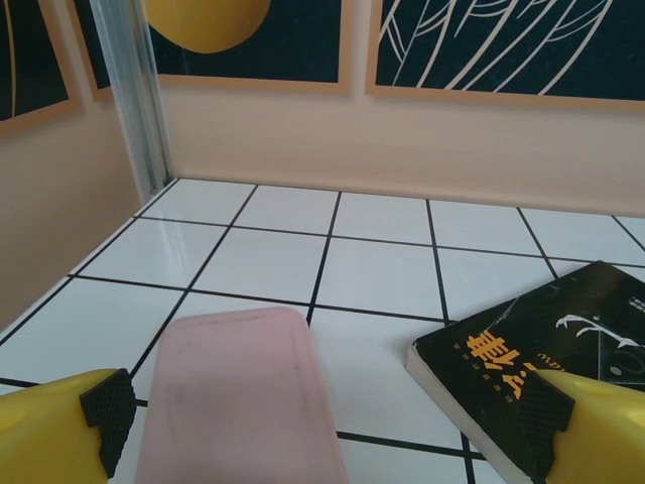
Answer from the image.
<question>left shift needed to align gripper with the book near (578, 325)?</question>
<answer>no</answer>
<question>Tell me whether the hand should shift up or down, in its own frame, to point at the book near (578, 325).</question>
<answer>down</answer>
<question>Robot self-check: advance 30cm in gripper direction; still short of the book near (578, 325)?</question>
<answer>no</answer>
